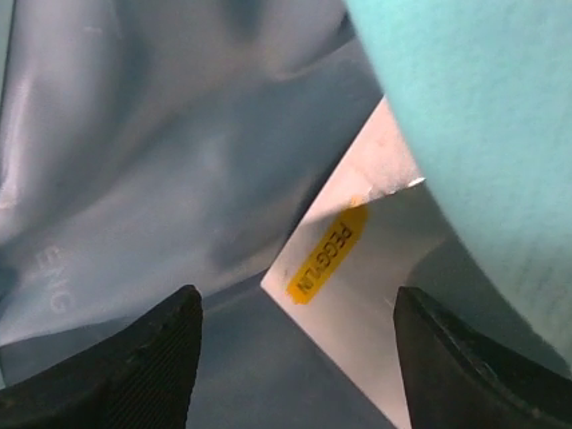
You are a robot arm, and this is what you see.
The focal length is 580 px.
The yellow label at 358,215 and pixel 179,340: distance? ~60mm
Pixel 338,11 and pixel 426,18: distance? ~76mm
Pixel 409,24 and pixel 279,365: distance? ~131mm
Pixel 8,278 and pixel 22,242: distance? ~12mm
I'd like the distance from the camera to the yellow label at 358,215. That's 155mm.
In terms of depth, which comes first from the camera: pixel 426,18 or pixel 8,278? Pixel 426,18 sits closer.
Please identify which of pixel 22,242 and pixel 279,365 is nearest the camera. Pixel 22,242 sits closer.
